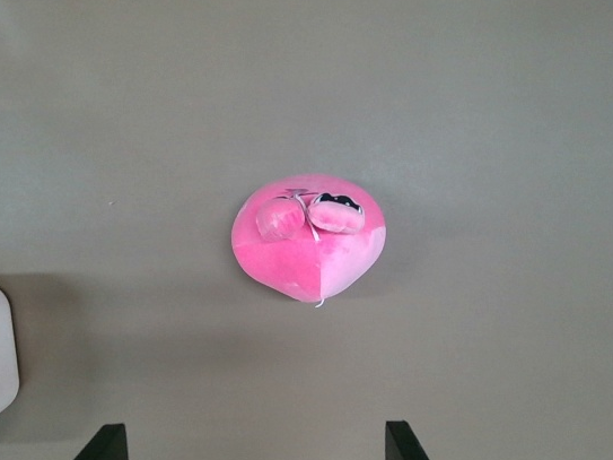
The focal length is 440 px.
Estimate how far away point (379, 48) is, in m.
0.576
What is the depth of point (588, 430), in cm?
62.8
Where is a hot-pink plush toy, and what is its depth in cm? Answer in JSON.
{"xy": [309, 233], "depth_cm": 45.4}
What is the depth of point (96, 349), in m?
0.639
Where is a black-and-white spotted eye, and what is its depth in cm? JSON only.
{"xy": [324, 197], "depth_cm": 44.6}
